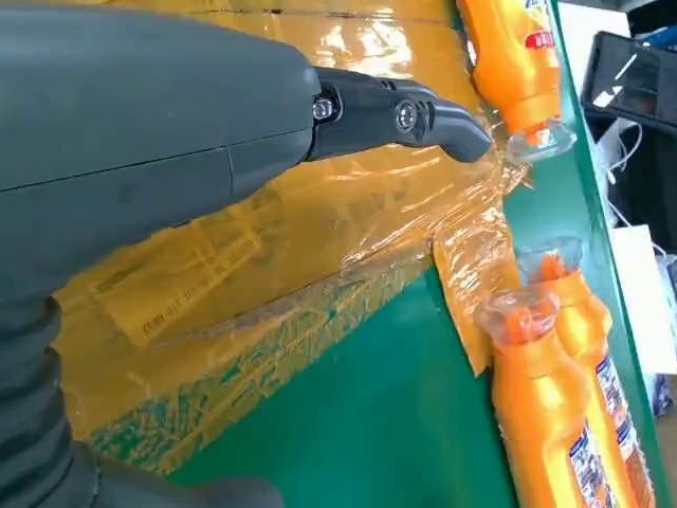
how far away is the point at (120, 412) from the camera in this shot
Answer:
Approximately 166 mm.
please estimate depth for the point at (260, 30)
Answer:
Roughly 232 mm from the viewpoint.
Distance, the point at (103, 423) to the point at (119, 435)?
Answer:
The distance is about 8 mm.
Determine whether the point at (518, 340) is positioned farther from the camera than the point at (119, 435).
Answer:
Yes
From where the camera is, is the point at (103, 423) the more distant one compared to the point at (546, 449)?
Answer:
No
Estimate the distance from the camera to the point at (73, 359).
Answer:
I'd estimate 157 mm.
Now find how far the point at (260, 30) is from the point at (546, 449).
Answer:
Best guess: 325 mm.
